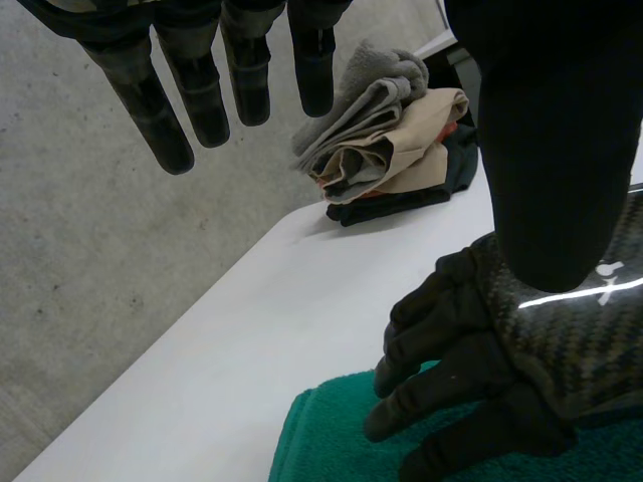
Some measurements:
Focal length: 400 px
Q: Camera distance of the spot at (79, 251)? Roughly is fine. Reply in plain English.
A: The spot at (79, 251) has a depth from the camera of 61cm.
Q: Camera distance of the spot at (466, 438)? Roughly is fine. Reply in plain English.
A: The spot at (466, 438) has a depth from the camera of 16cm.
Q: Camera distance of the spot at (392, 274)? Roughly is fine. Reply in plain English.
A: The spot at (392, 274) has a depth from the camera of 46cm.
